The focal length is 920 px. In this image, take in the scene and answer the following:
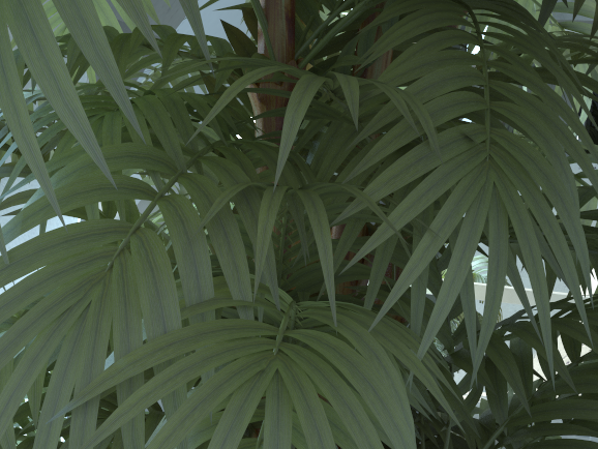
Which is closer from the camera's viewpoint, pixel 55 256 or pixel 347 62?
pixel 55 256

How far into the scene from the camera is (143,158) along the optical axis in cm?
42

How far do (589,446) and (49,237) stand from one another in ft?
1.53

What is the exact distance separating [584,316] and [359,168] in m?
0.12

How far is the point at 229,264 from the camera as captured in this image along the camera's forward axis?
0.39 m

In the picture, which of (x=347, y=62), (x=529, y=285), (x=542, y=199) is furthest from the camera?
(x=529, y=285)

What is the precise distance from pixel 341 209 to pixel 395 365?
103 mm

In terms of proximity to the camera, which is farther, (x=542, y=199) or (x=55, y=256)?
(x=542, y=199)

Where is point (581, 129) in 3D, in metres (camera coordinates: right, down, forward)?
(0.15, -0.05, 0.50)

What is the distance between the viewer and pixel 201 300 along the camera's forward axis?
1.25 ft

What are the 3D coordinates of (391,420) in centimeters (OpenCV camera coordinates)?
(3, 7, 34)

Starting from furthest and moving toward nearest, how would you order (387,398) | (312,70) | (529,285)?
1. (529,285)
2. (312,70)
3. (387,398)

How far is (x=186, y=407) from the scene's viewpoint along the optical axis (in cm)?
32

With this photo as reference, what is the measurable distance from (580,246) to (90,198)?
0.74 feet

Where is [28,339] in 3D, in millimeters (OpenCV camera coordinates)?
(-105, 45, 350)

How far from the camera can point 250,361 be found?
353 mm

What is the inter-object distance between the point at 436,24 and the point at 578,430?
33 cm

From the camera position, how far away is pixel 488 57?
0.79m

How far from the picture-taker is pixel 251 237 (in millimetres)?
413

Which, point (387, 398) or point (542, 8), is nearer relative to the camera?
point (387, 398)

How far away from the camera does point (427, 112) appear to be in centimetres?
43

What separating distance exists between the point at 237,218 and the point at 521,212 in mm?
167

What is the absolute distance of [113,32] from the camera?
608mm
